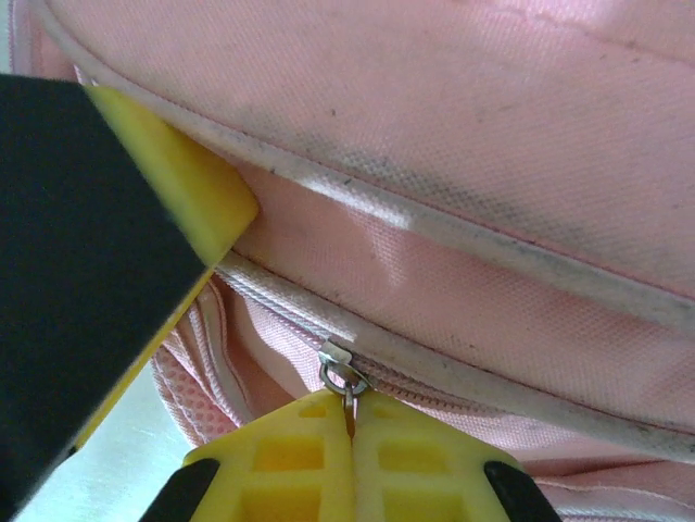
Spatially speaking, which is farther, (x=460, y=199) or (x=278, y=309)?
(x=278, y=309)

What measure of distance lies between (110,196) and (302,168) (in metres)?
0.030

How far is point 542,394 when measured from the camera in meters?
0.076

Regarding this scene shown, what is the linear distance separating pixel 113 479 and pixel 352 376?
0.200 metres

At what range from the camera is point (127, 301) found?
62 millimetres

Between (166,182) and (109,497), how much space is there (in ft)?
0.743

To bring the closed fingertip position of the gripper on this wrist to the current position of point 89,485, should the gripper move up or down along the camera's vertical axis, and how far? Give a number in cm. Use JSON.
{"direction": "down", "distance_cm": 8.6}

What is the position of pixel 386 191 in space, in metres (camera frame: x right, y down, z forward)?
(0.007, -0.011, 0.070)

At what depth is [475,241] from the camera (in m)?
0.068

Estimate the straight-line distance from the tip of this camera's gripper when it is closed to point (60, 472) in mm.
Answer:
220

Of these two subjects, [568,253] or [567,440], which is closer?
[568,253]

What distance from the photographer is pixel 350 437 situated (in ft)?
0.235

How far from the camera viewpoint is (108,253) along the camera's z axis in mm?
62

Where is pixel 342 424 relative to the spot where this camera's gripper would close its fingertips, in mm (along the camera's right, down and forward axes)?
(-2, -5, -18)

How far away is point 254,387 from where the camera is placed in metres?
0.122

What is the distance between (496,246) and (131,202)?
58 millimetres

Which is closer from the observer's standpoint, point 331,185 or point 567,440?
point 331,185

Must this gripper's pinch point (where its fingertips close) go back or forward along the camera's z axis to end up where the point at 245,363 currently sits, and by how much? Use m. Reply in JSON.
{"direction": "forward", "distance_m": 0.028}

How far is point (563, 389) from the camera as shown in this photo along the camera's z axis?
0.074 metres

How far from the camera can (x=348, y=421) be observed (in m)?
0.079

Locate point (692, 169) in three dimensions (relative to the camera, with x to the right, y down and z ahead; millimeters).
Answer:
(54, -14, 66)

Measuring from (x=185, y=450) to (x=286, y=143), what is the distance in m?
0.190

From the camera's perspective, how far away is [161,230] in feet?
0.223

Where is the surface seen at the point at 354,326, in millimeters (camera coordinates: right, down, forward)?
(2, 13, 85)

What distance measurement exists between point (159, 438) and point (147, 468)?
0.74 inches
